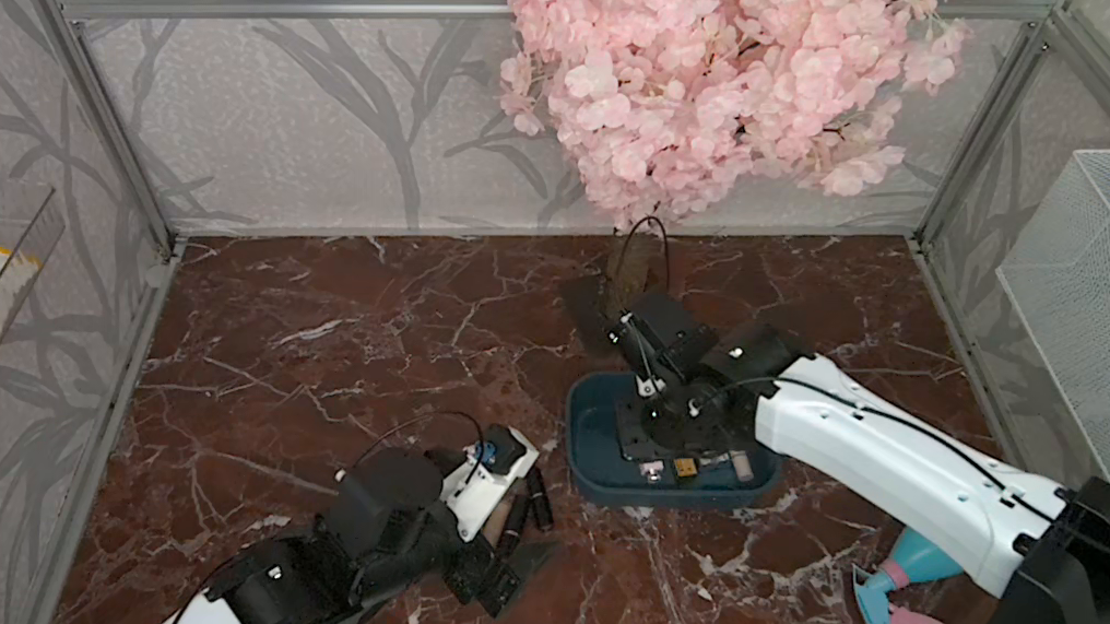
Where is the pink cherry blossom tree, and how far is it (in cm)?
(704, 1), 61.0 cm
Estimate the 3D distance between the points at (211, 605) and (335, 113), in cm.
74.8
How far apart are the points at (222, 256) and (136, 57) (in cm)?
30.9
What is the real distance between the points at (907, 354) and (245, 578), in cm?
91.3
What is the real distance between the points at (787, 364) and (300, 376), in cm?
69.2
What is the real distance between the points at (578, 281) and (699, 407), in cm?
60.9
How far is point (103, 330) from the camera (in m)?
1.114
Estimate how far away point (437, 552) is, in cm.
63.3
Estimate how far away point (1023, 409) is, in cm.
107.0
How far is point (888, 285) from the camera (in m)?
1.178
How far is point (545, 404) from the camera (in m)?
1.044
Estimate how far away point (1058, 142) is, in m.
0.997
